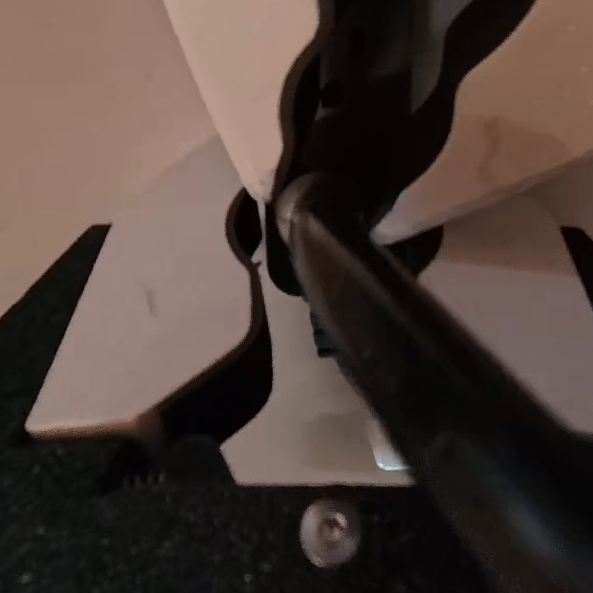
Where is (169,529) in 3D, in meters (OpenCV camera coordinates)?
(-0.012, 0.020, 0.057)

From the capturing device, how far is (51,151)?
6.59 inches

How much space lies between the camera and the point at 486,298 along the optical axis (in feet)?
0.26

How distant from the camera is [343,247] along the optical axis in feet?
0.19

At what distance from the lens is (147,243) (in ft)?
0.30

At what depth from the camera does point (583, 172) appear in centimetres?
14.4

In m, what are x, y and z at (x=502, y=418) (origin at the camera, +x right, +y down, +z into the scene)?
(0.017, 0.009, 0.046)

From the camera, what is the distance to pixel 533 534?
54 millimetres

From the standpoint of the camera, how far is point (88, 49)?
0.494ft

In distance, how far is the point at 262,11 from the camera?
0.190 feet

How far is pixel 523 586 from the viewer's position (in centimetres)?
5.1
